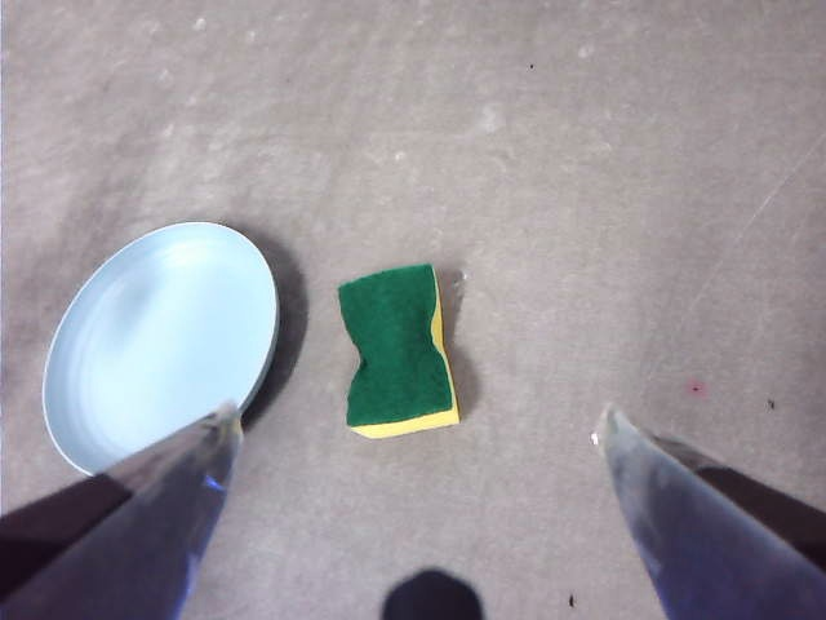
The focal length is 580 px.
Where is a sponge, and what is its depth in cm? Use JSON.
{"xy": [403, 393], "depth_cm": 34.3}
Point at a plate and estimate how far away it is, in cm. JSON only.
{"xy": [164, 339], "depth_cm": 45.4}
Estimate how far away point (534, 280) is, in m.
0.381
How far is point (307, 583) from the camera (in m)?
0.351
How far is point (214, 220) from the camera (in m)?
0.496
